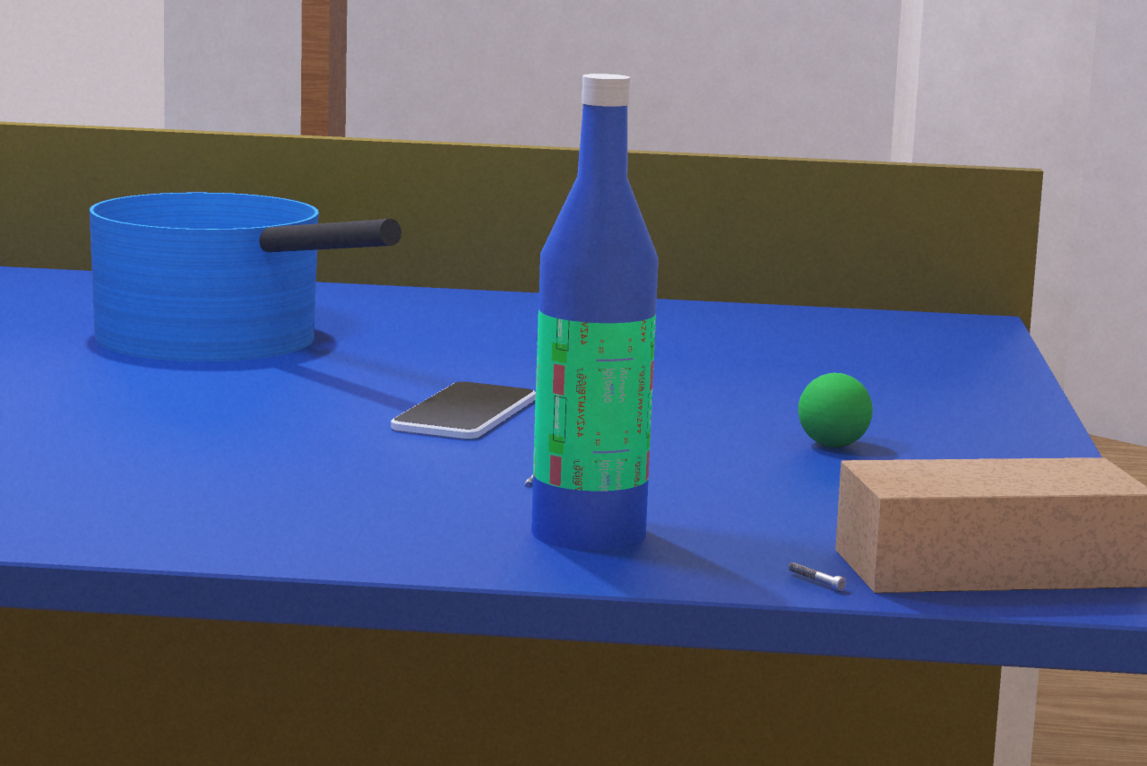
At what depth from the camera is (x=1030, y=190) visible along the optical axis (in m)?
2.23

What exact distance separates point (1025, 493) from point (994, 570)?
51 mm

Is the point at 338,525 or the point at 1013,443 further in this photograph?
the point at 1013,443

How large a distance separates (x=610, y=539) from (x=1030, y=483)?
26.9cm

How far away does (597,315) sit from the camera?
56.39 inches

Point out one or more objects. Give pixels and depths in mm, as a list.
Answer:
- pot [212,273]: 1926 mm
- ball [835,410]: 1712 mm

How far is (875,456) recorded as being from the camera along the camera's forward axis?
1.72 meters

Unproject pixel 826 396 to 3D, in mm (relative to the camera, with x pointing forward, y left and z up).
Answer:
(1715, -191, -10)

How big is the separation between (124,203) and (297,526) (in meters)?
0.66

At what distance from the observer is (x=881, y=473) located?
1445 mm

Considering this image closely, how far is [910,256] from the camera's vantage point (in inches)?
88.76

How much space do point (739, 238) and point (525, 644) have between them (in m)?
0.48

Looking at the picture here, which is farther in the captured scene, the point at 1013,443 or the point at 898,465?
the point at 1013,443

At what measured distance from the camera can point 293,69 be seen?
6592 millimetres

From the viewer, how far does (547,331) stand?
1.45 metres

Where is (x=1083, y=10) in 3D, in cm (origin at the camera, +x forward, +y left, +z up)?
(277.1, -62.2, 45.4)

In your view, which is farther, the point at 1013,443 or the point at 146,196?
the point at 146,196

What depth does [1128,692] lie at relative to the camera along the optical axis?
11.382 feet
